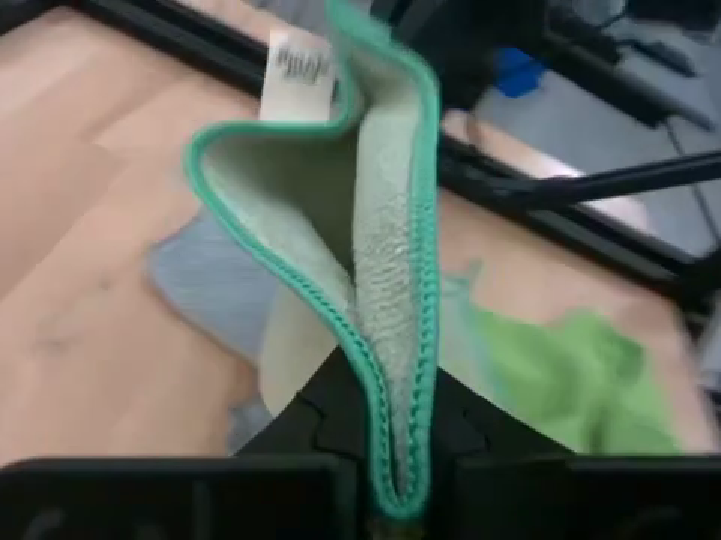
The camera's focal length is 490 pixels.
(1) Range to the spot at (693, 374)? Give it in cm.
Solution: 50.3 cm
(2) Find the distance between the spot at (512, 152) and the spot at (87, 368). Give it in cm.
Solution: 54.4 cm
(3) Please tell me the depth of the spot at (434, 438) as seen from the camera. Give it in cm.
Solution: 6.7 cm
(4) Okay, the spot at (541, 338) versus the spot at (87, 368): which one's closer to the camera?
Solution: the spot at (87, 368)
(5) Let me know how far beyond the spot at (433, 485) the spot at (512, 152) sits along the viewing direction. Give it in cm.
Solution: 56.3 cm
(6) Need depth of the spot at (138, 422) from the camera. Give it in cm.
Solution: 26.4 cm
(7) The spot at (138, 422) is how far from the spot at (433, 485)? Give it in cm.
Solution: 24.5 cm
